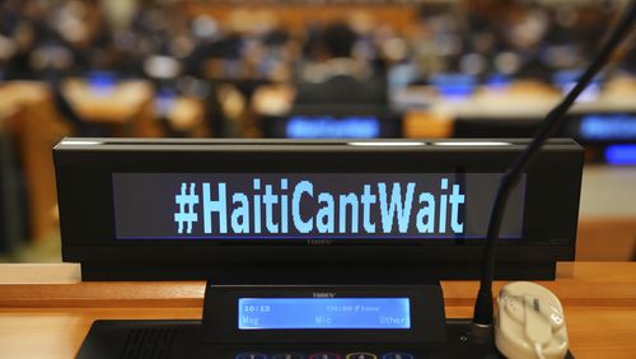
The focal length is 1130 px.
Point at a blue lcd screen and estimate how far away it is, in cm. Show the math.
Location: (323, 313)
Edges: (238, 313), (410, 313)
Apparent span = 410 - 238 = 172 px
True span ≈ 10.1 cm
Depth = focal length · true span / apparent span = 1130 · 10.1 / 172 = 66.4 cm
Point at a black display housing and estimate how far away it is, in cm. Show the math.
Location: (309, 257)
Edges: (61, 208), (576, 211)
Apparent span = √((576 - 61)² + (211 - 208)²) = 515 px
True span ≈ 31.1 cm
Depth = focal length · true span / apparent span = 1130 · 31.1 / 515 = 68.2 cm
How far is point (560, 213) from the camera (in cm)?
68.3
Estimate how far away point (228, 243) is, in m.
0.69
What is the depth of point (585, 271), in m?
0.74
